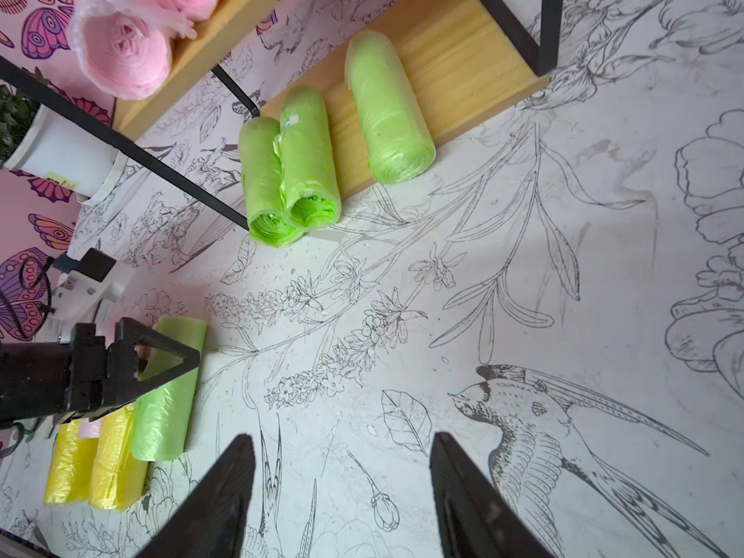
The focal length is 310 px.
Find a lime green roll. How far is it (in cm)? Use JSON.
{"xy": [390, 117], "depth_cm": 25.6}
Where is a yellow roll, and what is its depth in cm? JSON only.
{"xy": [117, 475], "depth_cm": 32.1}
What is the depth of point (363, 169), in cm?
31.2
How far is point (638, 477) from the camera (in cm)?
16.7
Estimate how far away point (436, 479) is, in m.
0.092
